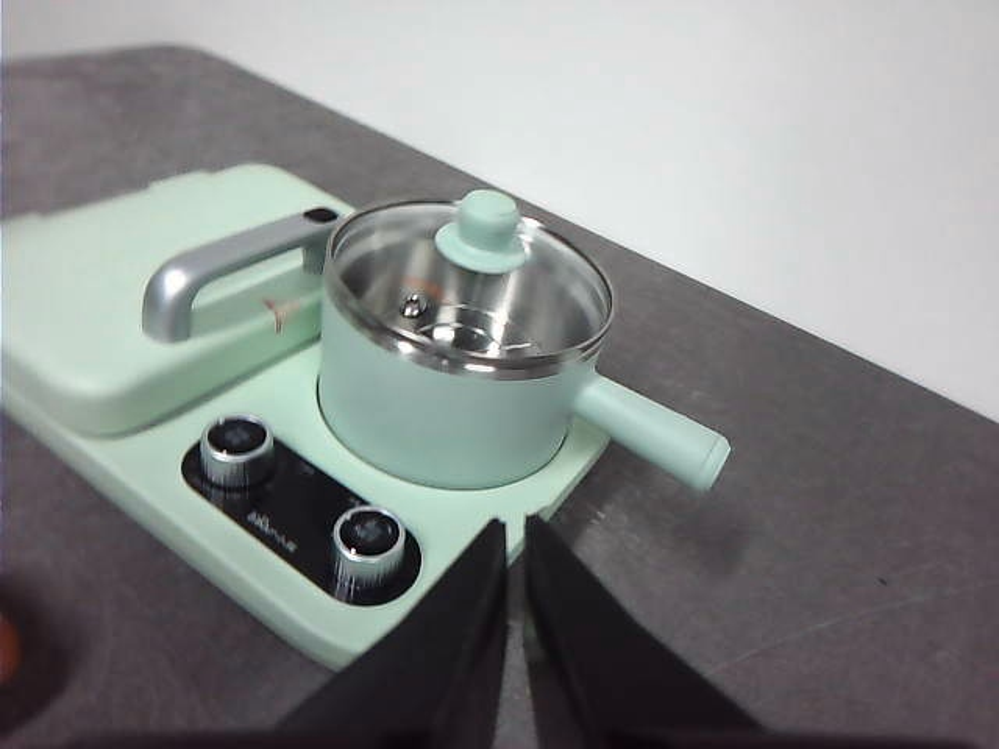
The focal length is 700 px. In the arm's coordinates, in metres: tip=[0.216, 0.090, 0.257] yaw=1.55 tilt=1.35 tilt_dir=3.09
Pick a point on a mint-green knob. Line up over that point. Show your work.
Mint-green knob: pixel (479, 242)
Going straight down, the gripper lands: below the picture
Error right in the picture: about -0.008 m
Error up in the picture: about 0.251 m
Picture right, in the arm's axes = (cos(yaw), sin(yaw)) = (cos(1.55), sin(1.55)) = (0.021, 1.000)
Picture up, in the arm's axes = (-sin(yaw), cos(yaw)) = (-1.000, 0.021)
Move = error right * picture right + error up * picture up = -0.008 * (0.021, 1.000) + 0.251 * (-1.000, 0.021) = (-0.251, -0.003) m
Target = tip + move = (0.216, 0.090) + (-0.251, -0.003) = (-0.035, 0.087) m
Distance to move = sqrt((-0.251)^2 + (-0.003)^2) = 0.251 m
Already lined up (within 0.02 m)? 0.251 >= 0.02, so no
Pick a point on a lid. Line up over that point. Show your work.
Lid: pixel (470, 289)
Going straight down, the gripper lands: below the picture
Error right in the picture: about -0.008 m
Error up in the picture: about 0.284 m
Picture right, in the arm's axes = (cos(yaw), sin(yaw)) = (cos(1.55), sin(1.55)) = (0.021, 1.000)
Picture up, in the arm's axes = (-sin(yaw), cos(yaw)) = (-1.000, 0.021)
Move = error right * picture right + error up * picture up = -0.008 * (0.021, 1.000) + 0.284 * (-1.000, 0.021) = (-0.284, -0.002) m
Target = tip + move = (0.216, 0.090) + (-0.284, -0.002) = (-0.068, 0.088) m
Distance to move = sqrt((-0.284)^2 + (-0.002)^2) = 0.284 m
Already lined up (within 0.02 m)? 0.284 >= 0.02, so no
